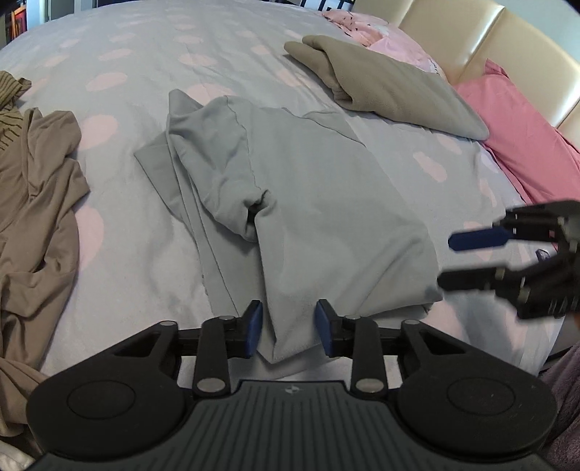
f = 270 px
Find the distance between the grey garment at (301, 203) and the camera. I need it in mm. Number only. Answer: 219
Looking at this photo, what's the depth of the point at (211, 326) in mm? Number only. Answer: 90
Estimate the real-world distance between the grey garment at (301, 203) and the dotted bed at (144, 50). I need it in mm. Number only. Answer: 483
What distance is the folded tan garment at (392, 87) from the camera at in mm? Number only. Answer: 409
Tell me which of the point at (329, 281) and the dotted bed at (144, 50) is more distant from the lens. Answer: dotted bed at (144, 50)
